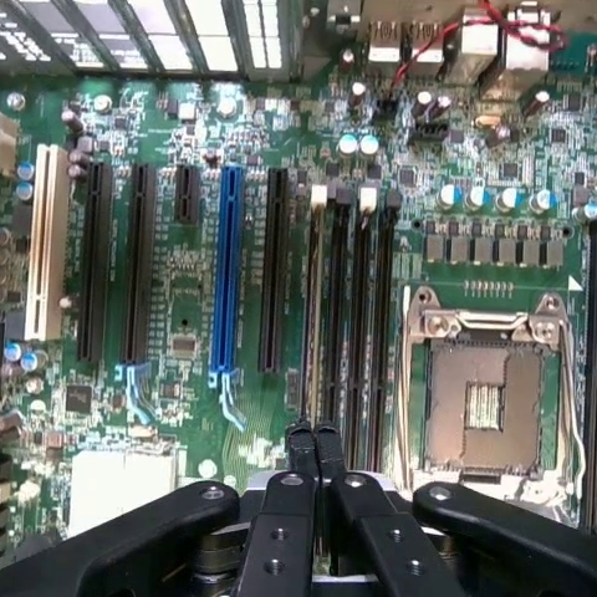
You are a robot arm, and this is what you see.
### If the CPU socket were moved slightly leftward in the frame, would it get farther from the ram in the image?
no

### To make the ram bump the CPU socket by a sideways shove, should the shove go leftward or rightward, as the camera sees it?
rightward

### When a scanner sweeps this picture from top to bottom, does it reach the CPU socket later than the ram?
yes

